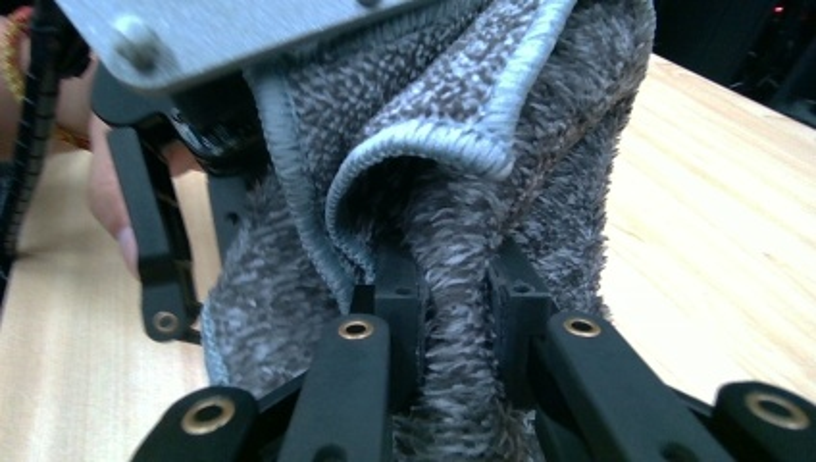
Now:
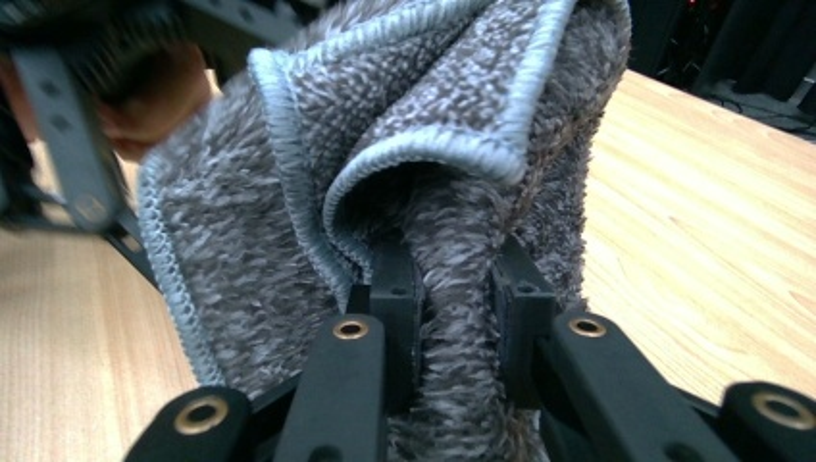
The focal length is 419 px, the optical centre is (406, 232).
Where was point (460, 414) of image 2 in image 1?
moved
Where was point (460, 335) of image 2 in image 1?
moved
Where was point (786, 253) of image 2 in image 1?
out of view
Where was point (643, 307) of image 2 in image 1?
[732, 349]
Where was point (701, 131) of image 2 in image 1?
[802, 160]
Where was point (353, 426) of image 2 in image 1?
on the gripper
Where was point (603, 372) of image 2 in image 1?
on the gripper
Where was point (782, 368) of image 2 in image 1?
out of view
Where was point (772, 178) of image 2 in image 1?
out of view
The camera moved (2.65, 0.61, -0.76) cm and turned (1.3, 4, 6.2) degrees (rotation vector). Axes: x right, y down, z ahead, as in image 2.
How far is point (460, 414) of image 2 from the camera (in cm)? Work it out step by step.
Same point in image 1: it moved, so can't triangulate
Depth ≈ 7.9 cm
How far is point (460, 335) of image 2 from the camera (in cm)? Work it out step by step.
Same point in image 1: it moved, so can't triangulate
Depth ≈ 8.2 cm
